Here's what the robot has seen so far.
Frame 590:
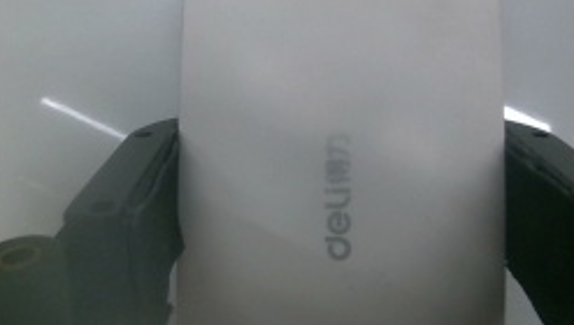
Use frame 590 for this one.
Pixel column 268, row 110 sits 9 cm from the camera.
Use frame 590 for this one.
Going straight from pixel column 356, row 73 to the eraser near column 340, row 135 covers 1 cm.
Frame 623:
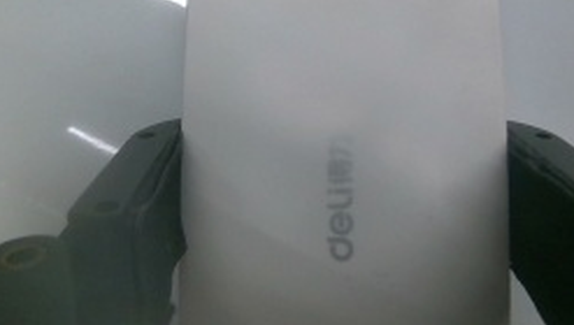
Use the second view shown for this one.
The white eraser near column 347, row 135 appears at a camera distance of 9 cm.
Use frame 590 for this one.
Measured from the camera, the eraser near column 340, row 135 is 9 cm away.
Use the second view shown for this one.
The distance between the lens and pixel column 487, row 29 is 9 cm.
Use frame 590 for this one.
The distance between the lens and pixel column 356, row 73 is 9 cm.
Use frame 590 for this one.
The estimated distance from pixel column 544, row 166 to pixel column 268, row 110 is 5 cm.
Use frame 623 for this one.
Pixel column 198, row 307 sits 9 cm from the camera.
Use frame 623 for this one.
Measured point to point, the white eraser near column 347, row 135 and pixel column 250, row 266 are 3 cm apart.
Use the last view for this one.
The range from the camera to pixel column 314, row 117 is 9 cm.
